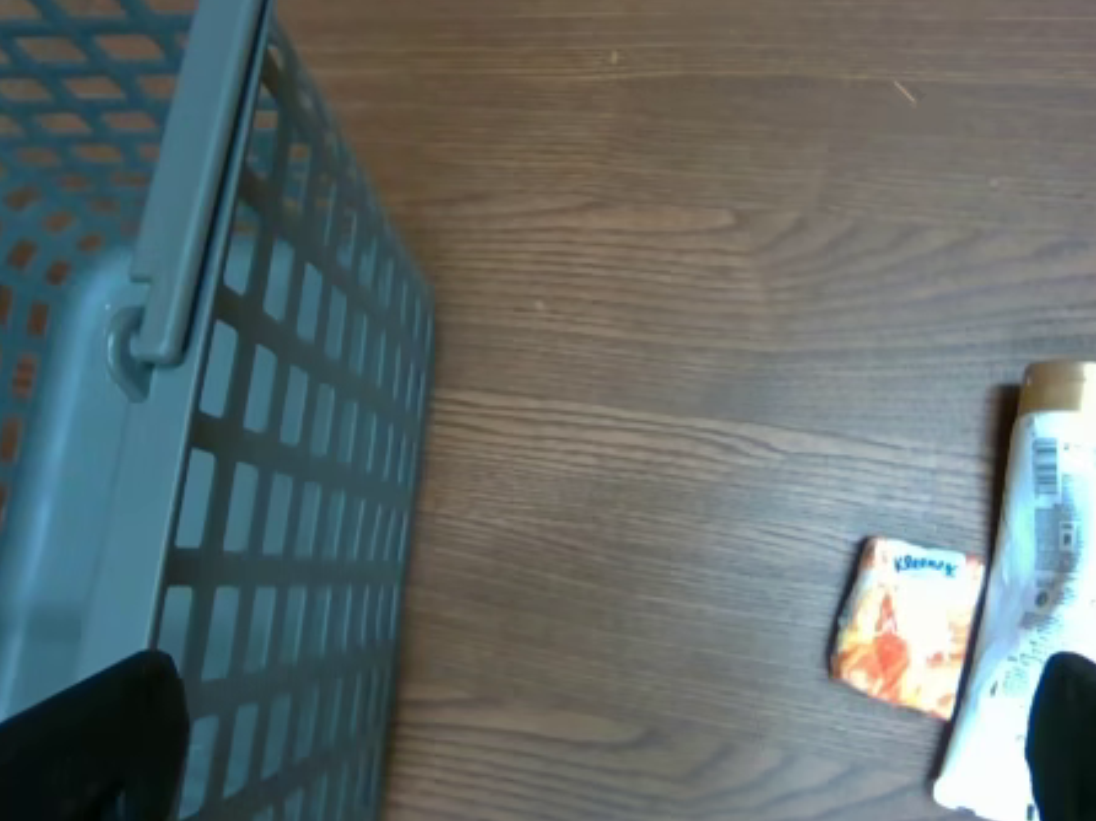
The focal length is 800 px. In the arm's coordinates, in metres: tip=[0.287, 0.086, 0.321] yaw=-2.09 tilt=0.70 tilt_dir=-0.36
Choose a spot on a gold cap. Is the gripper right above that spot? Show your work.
Gold cap: at (1080, 387)
Going straight down, the gripper lands at: (678, 630)
Offset right in the image ≈ 0.185 m
Offset up in the image ≈ 0.109 m
Image right, in the arm's axes = (cos(yaw), sin(yaw)) = (cos(-2.09), sin(-2.09)) = (-0.496, -0.868)
Image up, in the arm's axes = (-sin(yaw), cos(yaw)) = (0.868, -0.496)
Move = offset right × image right + offset up × image up = 0.185 × (-0.496, -0.868) + 0.109 × (0.868, -0.496) = (0.003, -0.215) m
Target = tip + move = (0.287, 0.086) + (0.003, -0.215) = (0.290, -0.129) m
Distance to move = √(0.003² + (-0.215)²) = 0.215 m
Lined up (within 0.02 m)? 0.215 ≥ 0.02, so no
